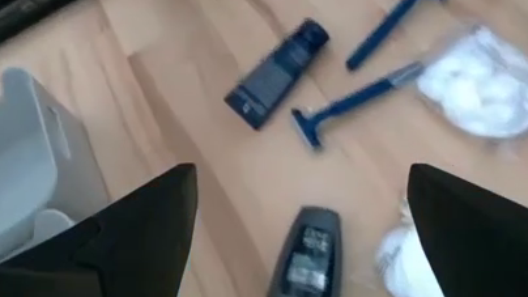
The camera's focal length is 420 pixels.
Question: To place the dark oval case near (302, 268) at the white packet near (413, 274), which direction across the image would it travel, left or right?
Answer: right

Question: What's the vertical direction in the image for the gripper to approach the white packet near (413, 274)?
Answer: down

